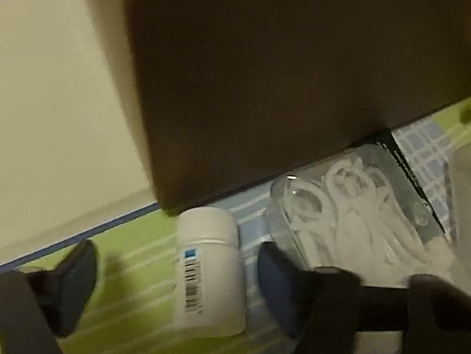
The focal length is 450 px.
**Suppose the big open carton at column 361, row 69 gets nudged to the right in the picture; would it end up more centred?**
No.

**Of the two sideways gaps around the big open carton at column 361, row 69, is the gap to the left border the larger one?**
Yes.

